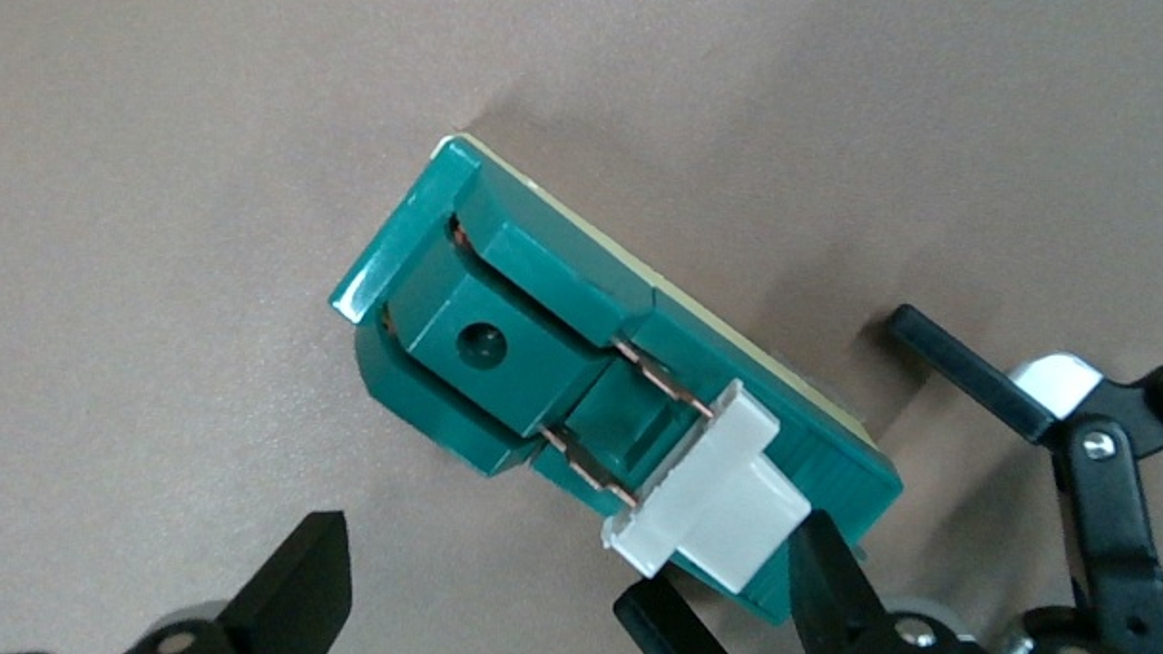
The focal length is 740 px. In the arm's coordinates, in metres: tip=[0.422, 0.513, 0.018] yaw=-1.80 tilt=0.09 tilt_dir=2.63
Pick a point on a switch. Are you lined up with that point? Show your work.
Switch: at (576, 366)
Where the gripper would land: (573, 483)
Gap right in the picture ≈ 0.006 m
Gap up in the picture ≈ 0.046 m
Picture right, in the arm's axes = (cos(yaw), sin(yaw)) = (cos(-1.80), sin(-1.80)) = (-0.227, -0.974)
Picture up, in the arm's axes = (-sin(yaw), cos(yaw)) = (0.974, -0.227)
Move = gap right * picture right + gap up * picture up = 0.006 * (-0.227, -0.974) + 0.046 * (0.974, -0.227) = (0.043, -0.016) m
Target = tip + move = (0.422, 0.513) + (0.043, -0.016) = (0.465, 0.497) m
Length of the move = sqrt(0.043^2 + (-0.016)^2) = 0.046 m
Lined up (within 0.02 m)? 0.046 >= 0.02, so no
